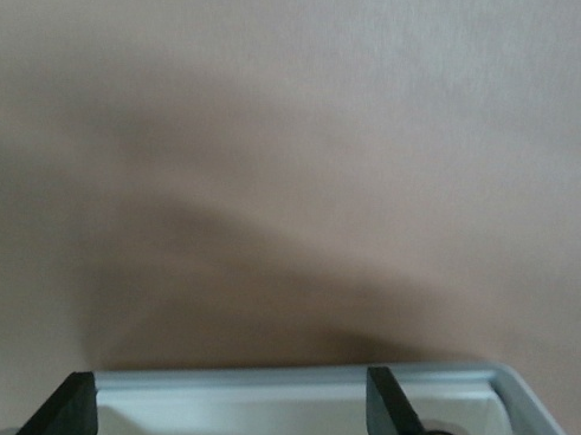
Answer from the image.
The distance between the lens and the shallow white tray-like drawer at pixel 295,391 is 284mm.
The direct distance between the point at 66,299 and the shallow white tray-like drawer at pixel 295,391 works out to 157mm.
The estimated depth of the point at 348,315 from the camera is 292mm.
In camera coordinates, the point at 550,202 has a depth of 265mm.
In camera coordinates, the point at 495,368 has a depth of 289mm.
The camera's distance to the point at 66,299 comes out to 288mm.
